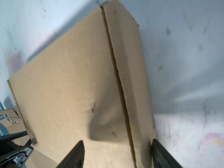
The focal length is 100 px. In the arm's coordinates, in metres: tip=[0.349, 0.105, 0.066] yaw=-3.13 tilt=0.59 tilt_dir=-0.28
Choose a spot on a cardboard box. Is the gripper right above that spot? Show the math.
Cardboard box: at (106, 119)
Where the gripper would land: (115, 145)
Offset right in the image ≈ -0.007 m
Offset up in the image ≈ 0.027 m
Image right, in the arm's axes = (cos(yaw), sin(yaw)) = (cos(-3.13), sin(-3.13)) = (-1.000, -0.012)
Image up, in the arm's axes = (-sin(yaw), cos(yaw)) = (0.012, -1.000)
Move = offset right × image right + offset up × image up = -0.007 × (-1.000, -0.012) + 0.027 × (0.012, -1.000) = (0.007, -0.027) m
New position = tip + move = (0.349, 0.105) + (0.007, -0.027) = (0.356, 0.078) m
Length of the move = √(0.007² + (-0.027)²) = 0.028 m
Lined up (within 0.02 m)? 0.028 ≥ 0.02, so no
